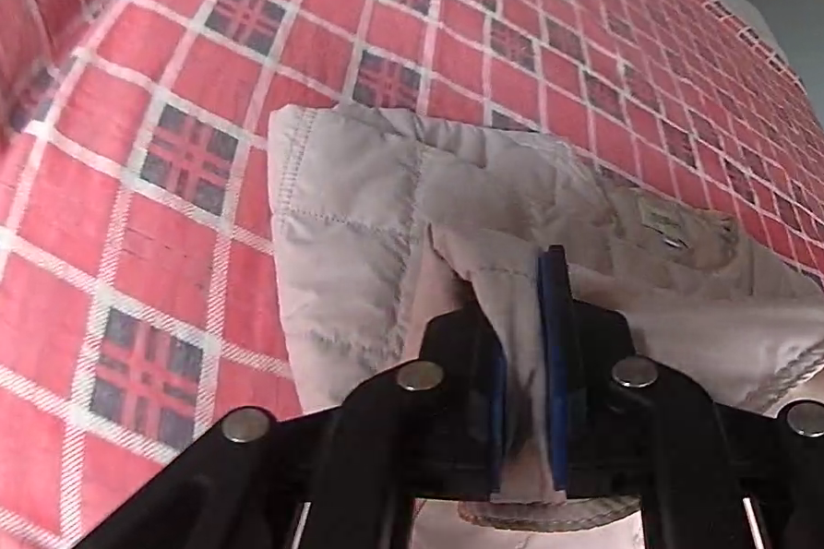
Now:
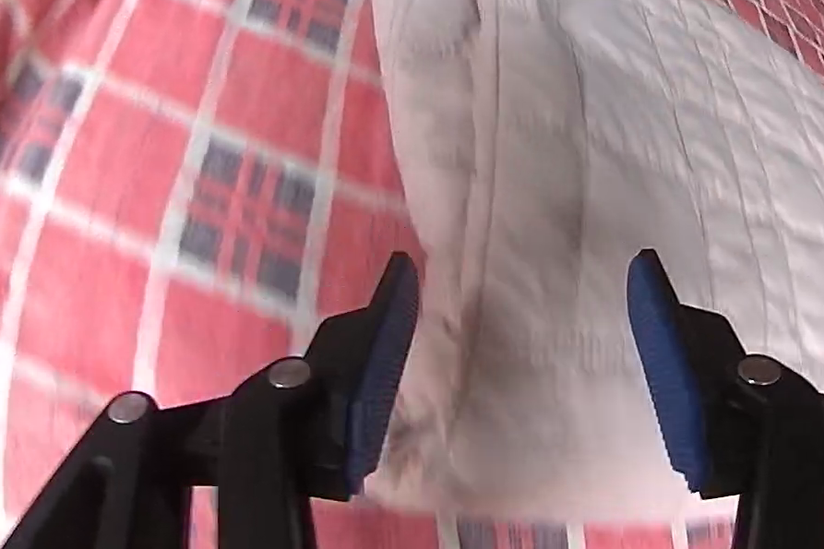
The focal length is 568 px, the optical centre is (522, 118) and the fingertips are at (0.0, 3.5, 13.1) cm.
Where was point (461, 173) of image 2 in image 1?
[339, 348]
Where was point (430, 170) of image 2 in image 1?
[311, 344]
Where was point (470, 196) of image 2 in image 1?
[345, 372]
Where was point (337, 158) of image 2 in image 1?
[222, 325]
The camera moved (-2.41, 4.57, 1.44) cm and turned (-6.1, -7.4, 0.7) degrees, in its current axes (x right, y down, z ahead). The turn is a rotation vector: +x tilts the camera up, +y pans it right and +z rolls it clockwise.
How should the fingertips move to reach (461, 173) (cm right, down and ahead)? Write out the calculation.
In image 1: (339, 348)
Lens distortion: too large to triangulate
Depth ≈ 20.5 cm
Right of the camera = (x − centre x) × depth / focal length = (461 − 522) × 20.5 / 568 = -2.2 cm
Down from the camera = (y − centre y) × depth / focal length = (173 − 118) × 20.5 / 568 = 2.0 cm
From the fingertips = (right, down, depth) − fingertips = (-2.2, 2.0, 20.5) − (0.0, 3.5, 13.1) = (-2.2, -1.5, 7.4) cm
Would closing now pinch that exact spot? no
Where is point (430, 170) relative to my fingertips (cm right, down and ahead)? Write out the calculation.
In image 1: (311, 344)
Lens distortion: too large to triangulate
Depth ≈ 20.3 cm
Right of the camera = (x − centre x) × depth / focal length = (430 − 522) × 20.3 / 568 = -3.3 cm
Down from the camera = (y − centre y) × depth / focal length = (170 − 118) × 20.3 / 568 = 1.9 cm
From the fingertips = (right, down, depth) − fingertips = (-3.3, 1.9, 20.3) − (0.0, 3.5, 13.1) = (-3.3, -1.6, 7.2) cm
Would closing now pinch that exact spot? no
